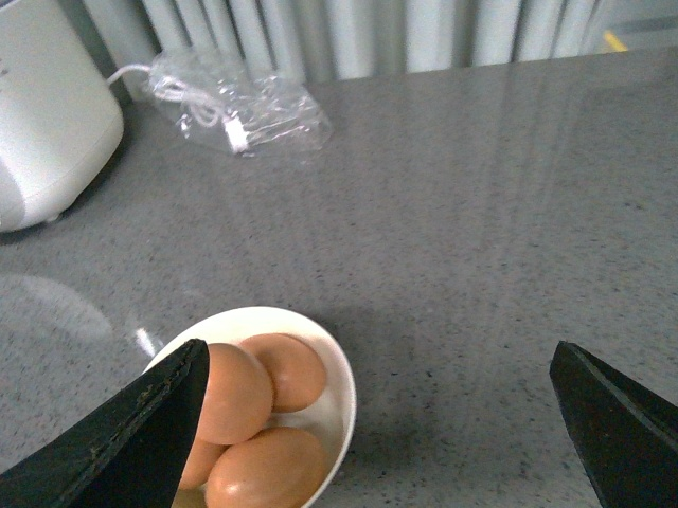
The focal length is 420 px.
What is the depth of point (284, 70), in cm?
52.6
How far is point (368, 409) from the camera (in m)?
0.250
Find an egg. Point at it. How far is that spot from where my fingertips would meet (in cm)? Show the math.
Where the fingertips would meet: at (372, 353), depth ~ 10.0 cm
Egg: at (277, 470), depth ~ 19.1 cm
Forward = object depth - fingertip depth = 19.1 - 10.0 = 9.1 cm
Right of the fingertips ~ -3.6 cm
Down from the fingertips ~ 7.4 cm
Distance = sqrt(forward**2 + right**2 + down**2) = sqrt(9.1**2 + (-3.6)**2 + 7.4**2) = 12.3 cm
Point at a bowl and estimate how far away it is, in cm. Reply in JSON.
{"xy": [328, 418], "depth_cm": 23.6}
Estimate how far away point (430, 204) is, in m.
0.364
